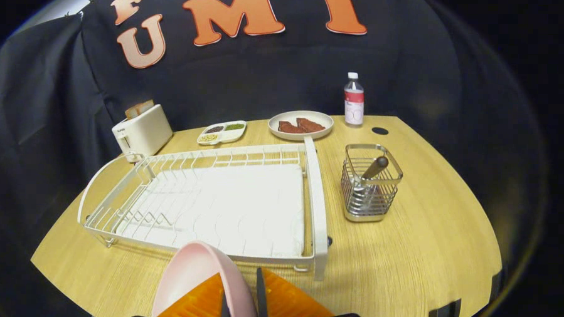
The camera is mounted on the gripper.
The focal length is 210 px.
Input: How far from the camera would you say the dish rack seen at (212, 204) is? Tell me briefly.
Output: I'd estimate 344 mm.
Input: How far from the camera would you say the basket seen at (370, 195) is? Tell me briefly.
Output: I'd estimate 260 mm.
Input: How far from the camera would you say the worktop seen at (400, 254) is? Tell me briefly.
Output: I'd estimate 222 mm.
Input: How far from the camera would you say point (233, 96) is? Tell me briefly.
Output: I'd estimate 775 mm.
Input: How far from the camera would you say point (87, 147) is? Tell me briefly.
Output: I'd estimate 675 mm.
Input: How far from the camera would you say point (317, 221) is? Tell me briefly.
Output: I'd estimate 177 mm.
